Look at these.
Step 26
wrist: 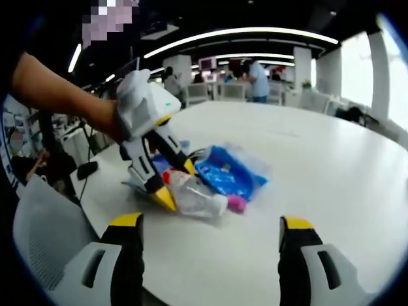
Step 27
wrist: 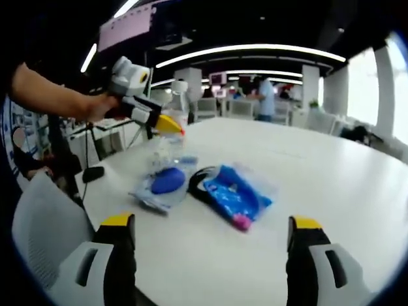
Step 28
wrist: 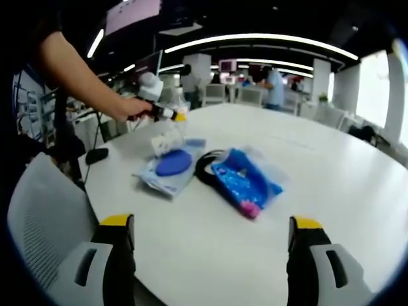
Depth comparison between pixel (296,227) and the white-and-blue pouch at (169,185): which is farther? the white-and-blue pouch at (169,185)
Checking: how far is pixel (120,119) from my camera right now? 300 millimeters
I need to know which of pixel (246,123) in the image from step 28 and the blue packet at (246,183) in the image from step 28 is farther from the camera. pixel (246,123) in the image from step 28
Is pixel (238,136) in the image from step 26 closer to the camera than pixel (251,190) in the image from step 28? no
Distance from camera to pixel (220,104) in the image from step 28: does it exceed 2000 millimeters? no
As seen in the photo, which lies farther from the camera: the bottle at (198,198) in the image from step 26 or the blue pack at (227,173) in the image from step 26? the blue pack
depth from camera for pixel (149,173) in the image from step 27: 395 millimeters
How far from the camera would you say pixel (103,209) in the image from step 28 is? 208 millimeters
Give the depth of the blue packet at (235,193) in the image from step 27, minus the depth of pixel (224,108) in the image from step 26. -629 millimeters
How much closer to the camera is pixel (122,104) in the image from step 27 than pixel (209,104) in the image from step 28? 2723 millimeters
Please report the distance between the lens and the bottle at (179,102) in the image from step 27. 250 millimeters
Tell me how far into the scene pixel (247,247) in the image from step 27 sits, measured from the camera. 172 millimeters
